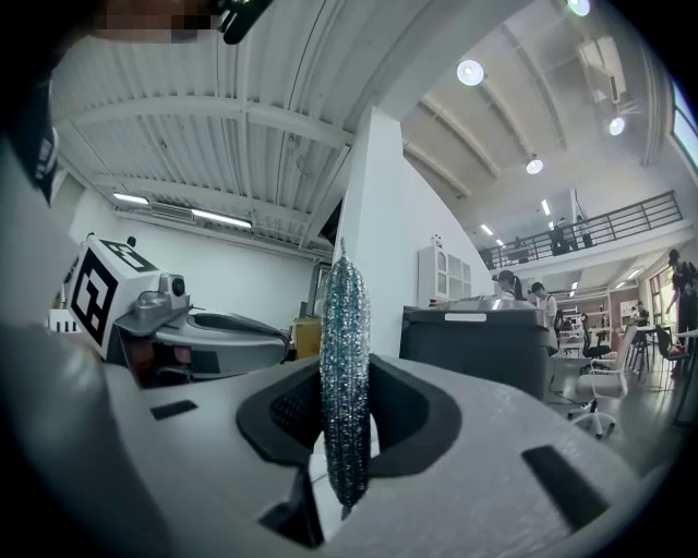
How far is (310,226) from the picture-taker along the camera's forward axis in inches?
116.00

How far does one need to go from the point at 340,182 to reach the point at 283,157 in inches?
32.28

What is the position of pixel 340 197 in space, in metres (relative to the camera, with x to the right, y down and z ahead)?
(-0.142, -1.001, 2.061)

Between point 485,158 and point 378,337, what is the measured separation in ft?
20.374

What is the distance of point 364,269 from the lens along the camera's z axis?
1.938ft

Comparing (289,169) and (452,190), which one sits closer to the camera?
(289,169)

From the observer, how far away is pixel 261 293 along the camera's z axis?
3.600 metres

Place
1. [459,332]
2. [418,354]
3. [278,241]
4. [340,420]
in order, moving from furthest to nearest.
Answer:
[278,241]
[418,354]
[459,332]
[340,420]

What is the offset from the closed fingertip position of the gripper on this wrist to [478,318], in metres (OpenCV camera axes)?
(0.383, 0.083, 0.300)

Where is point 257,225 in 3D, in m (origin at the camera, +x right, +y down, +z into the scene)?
(-2.036, -1.046, 3.211)

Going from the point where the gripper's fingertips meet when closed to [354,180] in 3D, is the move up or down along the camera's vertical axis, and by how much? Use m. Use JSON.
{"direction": "up", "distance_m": 0.541}

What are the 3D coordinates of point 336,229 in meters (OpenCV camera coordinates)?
(-0.287, -0.832, 3.051)

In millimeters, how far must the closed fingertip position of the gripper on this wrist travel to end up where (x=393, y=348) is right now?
566

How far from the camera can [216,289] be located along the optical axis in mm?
3176

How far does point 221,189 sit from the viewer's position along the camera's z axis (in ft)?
7.369

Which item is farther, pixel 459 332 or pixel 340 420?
pixel 459 332

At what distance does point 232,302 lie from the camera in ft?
10.792

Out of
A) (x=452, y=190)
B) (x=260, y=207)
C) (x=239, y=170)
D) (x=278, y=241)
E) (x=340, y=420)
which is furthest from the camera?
(x=452, y=190)

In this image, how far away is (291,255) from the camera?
160.59 inches

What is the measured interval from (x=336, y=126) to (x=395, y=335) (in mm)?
1851

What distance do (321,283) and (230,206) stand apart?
2.298m

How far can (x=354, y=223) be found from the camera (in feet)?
2.146

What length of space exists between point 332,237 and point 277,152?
1.841 m

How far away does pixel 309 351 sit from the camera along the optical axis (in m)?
1.480

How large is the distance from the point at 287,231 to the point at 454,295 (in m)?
3.501

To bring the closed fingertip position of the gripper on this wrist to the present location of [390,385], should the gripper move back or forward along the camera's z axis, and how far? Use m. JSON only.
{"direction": "back", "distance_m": 0.035}

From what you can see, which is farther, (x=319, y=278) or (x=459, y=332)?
(x=319, y=278)
